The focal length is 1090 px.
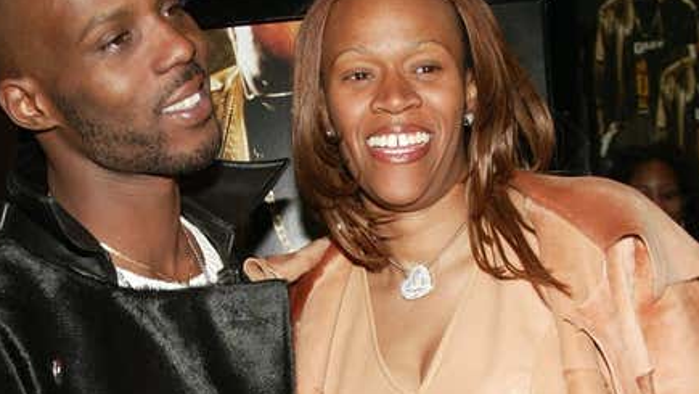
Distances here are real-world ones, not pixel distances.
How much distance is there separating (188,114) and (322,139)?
26 centimetres

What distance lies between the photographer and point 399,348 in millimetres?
1869

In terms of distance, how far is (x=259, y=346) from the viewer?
190cm

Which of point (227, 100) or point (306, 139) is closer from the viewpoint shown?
point (306, 139)

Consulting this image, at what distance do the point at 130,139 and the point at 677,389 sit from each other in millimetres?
985

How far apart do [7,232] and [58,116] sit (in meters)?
0.23

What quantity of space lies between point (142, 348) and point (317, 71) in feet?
1.89

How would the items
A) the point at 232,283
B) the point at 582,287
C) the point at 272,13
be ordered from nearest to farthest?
the point at 582,287
the point at 232,283
the point at 272,13

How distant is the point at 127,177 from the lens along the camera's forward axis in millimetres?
1938

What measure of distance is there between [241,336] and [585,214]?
619 millimetres

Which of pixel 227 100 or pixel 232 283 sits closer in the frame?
pixel 232 283

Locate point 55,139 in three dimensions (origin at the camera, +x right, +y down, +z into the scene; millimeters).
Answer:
(-534, -105, 1955)

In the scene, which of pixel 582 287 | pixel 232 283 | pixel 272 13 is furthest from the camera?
pixel 272 13

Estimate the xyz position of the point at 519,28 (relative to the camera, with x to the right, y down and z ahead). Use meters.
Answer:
(0.36, -0.36, 2.33)

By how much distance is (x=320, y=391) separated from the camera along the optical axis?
1894 millimetres

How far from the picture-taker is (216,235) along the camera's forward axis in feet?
7.15

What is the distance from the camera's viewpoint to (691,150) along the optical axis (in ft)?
8.73

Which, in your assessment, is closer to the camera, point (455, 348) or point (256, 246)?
point (455, 348)

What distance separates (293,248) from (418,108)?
32.7 inches

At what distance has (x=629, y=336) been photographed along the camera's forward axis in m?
1.65

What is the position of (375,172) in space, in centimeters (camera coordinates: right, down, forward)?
(4, -4, 184)

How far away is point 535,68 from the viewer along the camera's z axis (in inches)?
92.4

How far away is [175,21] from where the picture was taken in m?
1.98
